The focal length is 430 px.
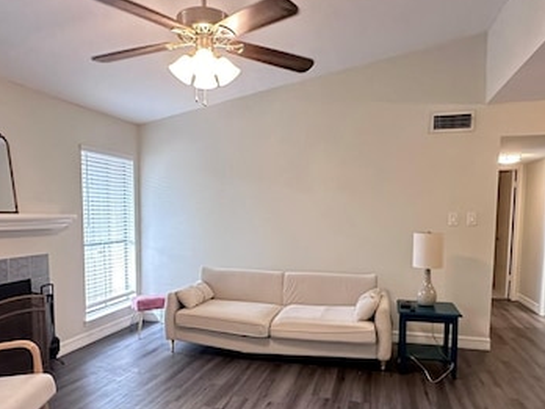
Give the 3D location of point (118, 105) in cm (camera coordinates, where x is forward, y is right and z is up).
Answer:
(457, -160, 99)

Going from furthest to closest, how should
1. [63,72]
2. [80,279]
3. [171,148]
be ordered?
[171,148], [80,279], [63,72]

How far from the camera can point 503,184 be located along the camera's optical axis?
23.5ft

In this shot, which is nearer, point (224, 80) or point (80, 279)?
point (224, 80)

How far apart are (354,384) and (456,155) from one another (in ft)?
8.18

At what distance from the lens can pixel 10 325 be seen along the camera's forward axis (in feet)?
10.9

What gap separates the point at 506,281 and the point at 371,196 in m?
3.91

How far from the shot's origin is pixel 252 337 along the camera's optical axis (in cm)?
386

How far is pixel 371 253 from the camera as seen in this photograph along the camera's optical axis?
14.9 ft

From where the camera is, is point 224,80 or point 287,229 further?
point 287,229

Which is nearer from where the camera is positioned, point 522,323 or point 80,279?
point 80,279

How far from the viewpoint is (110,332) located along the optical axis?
186 inches

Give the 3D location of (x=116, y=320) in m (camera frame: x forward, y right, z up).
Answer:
(4.89, -1.83, -1.38)

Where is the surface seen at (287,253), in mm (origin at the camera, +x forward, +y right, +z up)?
(4768, 168, -566)

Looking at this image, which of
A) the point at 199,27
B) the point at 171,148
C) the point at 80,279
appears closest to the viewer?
the point at 199,27

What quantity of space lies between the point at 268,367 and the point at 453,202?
2.47 meters

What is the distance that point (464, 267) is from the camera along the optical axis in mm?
4308

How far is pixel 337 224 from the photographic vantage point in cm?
464

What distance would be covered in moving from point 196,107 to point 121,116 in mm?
857

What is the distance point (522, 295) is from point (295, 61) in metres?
5.99

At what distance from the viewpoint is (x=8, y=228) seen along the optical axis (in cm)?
343

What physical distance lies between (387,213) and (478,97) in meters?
1.40

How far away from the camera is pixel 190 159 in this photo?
5.12 m
